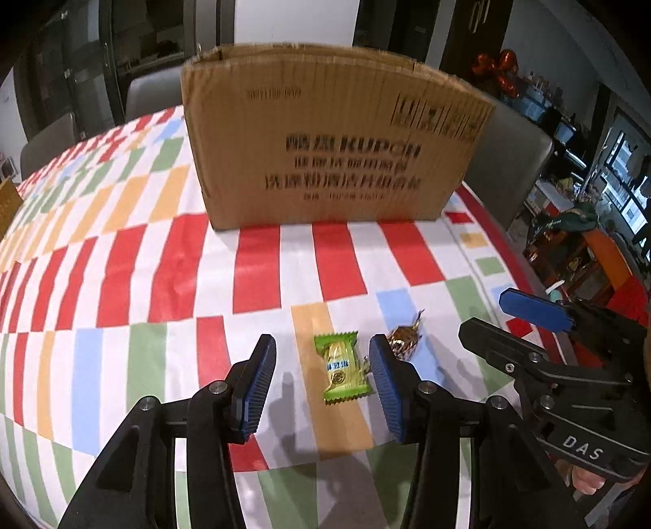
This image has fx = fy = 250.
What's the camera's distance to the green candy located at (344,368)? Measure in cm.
roughly 14.6 cm
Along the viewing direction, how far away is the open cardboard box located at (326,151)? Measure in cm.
roughly 16.1 cm
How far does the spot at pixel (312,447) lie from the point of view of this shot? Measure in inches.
roughly 5.1 in
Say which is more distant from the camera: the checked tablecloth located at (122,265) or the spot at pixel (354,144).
the checked tablecloth located at (122,265)
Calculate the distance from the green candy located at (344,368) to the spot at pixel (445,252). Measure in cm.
roughly 16.0 cm
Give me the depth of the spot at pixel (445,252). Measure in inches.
roughly 9.0 in
